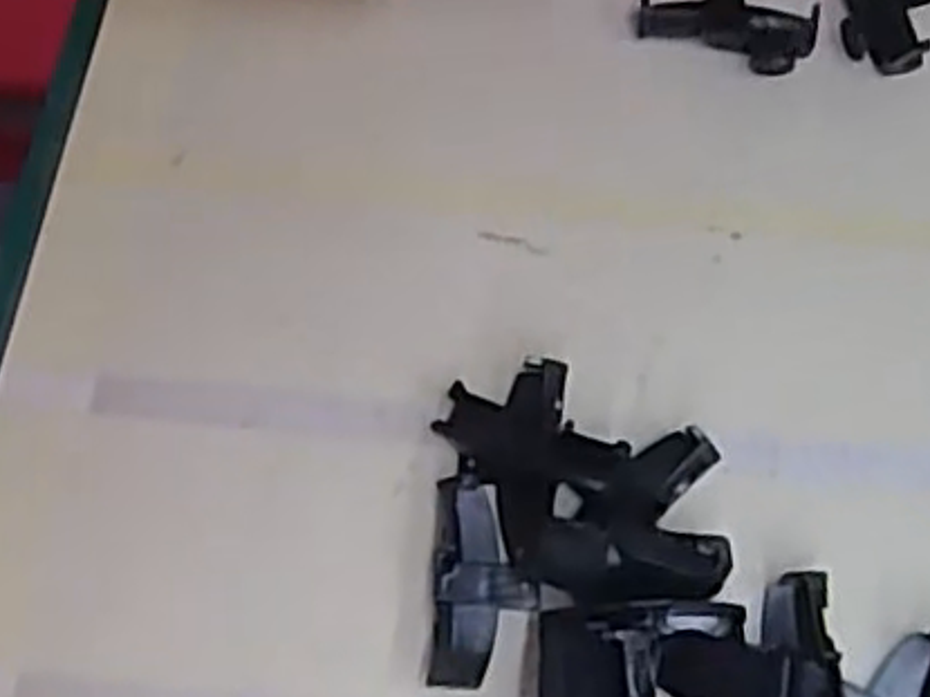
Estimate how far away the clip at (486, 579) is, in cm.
26.5
